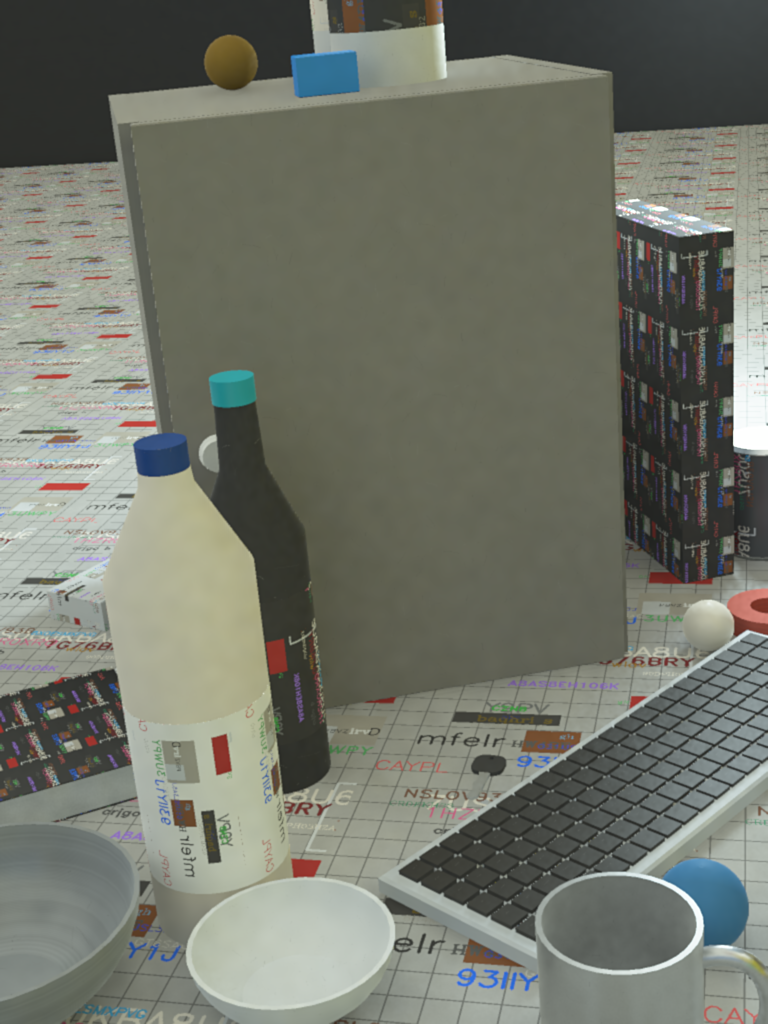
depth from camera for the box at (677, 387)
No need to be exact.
about 1.28 m
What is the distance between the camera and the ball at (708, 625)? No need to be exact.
about 1.18 m
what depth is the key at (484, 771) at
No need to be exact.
about 1.05 m
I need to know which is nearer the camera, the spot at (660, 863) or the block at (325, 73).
the spot at (660, 863)
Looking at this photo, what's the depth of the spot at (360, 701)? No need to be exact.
about 1.17 m
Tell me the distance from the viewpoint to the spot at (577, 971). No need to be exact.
about 0.70 m
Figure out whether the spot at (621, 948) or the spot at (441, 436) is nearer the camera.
the spot at (621, 948)
